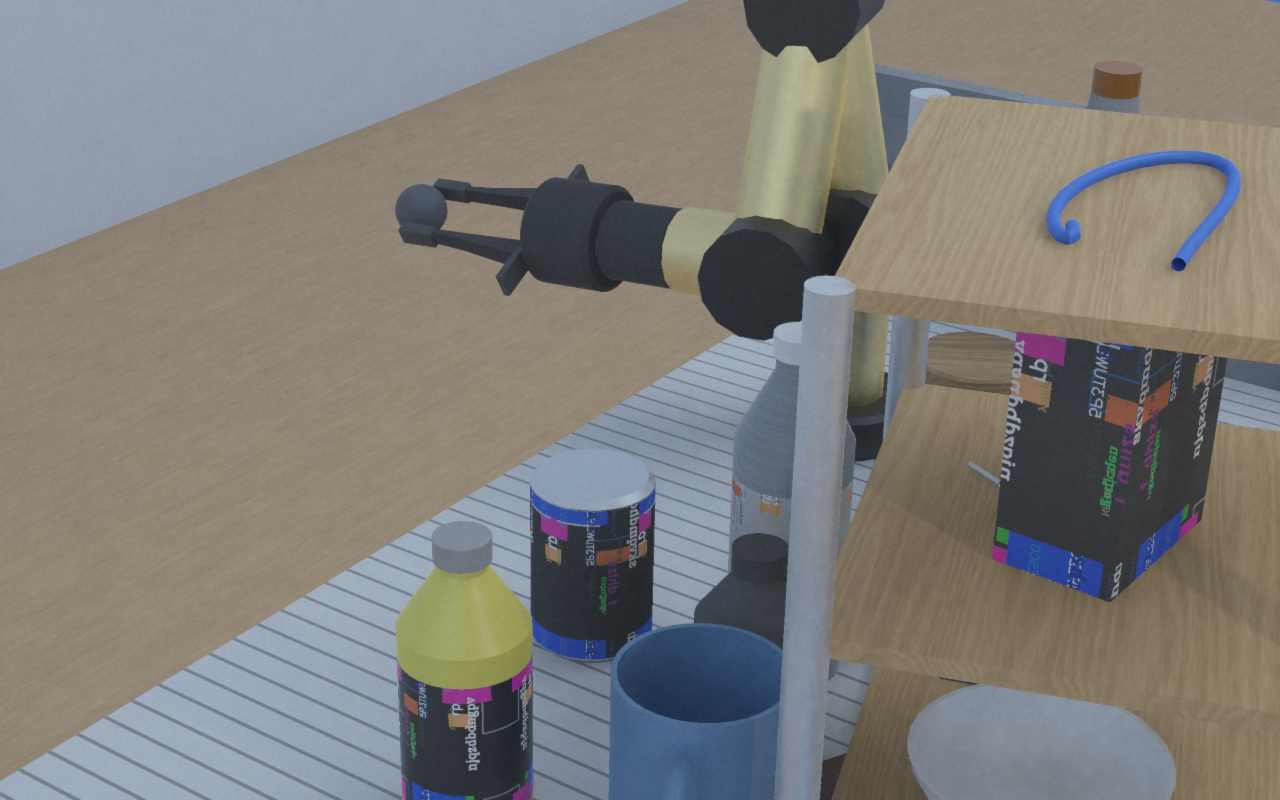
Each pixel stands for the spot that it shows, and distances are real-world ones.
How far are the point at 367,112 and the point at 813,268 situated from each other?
307.1 cm

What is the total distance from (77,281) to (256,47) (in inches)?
27.54

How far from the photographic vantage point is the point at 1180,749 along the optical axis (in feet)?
3.65

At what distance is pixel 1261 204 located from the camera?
0.92m

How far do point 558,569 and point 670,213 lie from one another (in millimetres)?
325

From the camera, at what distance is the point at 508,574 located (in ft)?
4.22

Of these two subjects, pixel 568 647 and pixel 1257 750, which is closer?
pixel 1257 750

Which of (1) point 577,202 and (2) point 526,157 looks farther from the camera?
(2) point 526,157

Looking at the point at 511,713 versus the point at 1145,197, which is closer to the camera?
the point at 1145,197

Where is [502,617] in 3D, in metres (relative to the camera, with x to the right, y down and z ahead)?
(-0.068, 0.108, 0.996)

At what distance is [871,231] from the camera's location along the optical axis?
879 millimetres

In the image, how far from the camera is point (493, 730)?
100.8cm

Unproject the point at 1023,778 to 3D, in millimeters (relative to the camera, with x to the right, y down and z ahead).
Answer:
(206, 203, 1078)

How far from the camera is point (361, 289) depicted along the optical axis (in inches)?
136.55

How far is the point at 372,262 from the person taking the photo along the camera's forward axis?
11.751 ft

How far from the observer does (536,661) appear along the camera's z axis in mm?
1197

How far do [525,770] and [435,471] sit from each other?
6.056 feet
